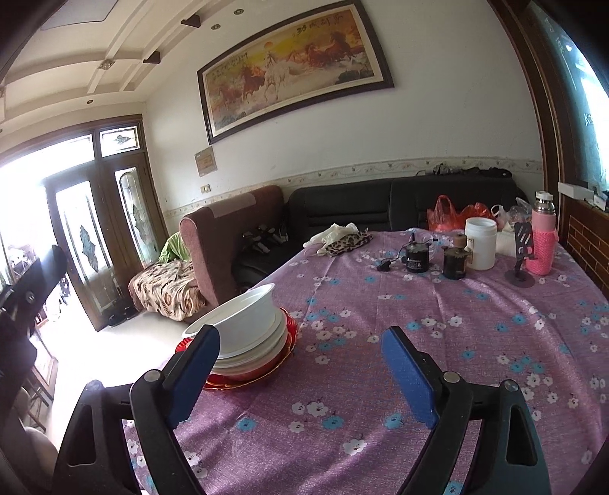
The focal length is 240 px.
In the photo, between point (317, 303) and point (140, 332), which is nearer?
point (317, 303)

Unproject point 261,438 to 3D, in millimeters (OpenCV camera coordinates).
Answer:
(-49, 220, 201)

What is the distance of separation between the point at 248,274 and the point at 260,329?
1.253 m

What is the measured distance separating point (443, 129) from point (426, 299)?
5.196 ft

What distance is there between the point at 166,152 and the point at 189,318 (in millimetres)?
2250

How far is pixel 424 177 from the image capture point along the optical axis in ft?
4.767

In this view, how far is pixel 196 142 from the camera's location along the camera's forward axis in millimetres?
2326

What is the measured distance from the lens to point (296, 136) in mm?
1864

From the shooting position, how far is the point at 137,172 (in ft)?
8.395

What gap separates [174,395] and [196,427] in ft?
0.846

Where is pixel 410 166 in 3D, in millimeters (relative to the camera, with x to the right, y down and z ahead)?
(802, -623, 1577)

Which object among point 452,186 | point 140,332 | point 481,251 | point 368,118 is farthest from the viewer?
point 140,332

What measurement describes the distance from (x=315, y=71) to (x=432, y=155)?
3.787 ft

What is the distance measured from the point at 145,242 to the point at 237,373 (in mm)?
3262

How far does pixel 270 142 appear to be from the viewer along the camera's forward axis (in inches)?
77.96

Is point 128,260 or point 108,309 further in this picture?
point 128,260

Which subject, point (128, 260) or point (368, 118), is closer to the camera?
point (368, 118)

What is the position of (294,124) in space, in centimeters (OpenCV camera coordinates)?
(-8.1, -106.4, 182.8)

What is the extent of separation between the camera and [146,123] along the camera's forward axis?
100.72 inches

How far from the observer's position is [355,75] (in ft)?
4.748

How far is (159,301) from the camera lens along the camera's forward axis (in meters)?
1.832

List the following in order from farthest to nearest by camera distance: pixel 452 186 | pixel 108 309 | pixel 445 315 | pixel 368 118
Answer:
pixel 108 309, pixel 368 118, pixel 452 186, pixel 445 315

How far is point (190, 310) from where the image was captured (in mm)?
1602
